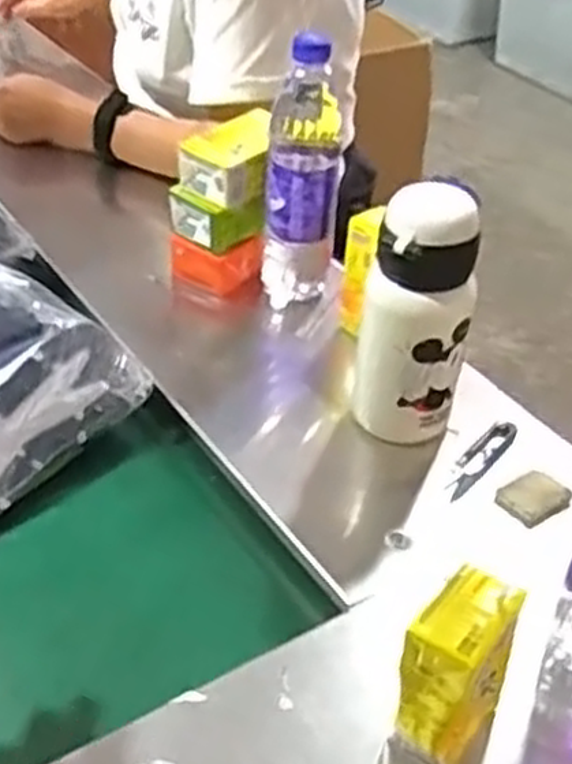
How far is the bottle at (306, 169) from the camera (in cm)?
85.1
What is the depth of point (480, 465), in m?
0.745
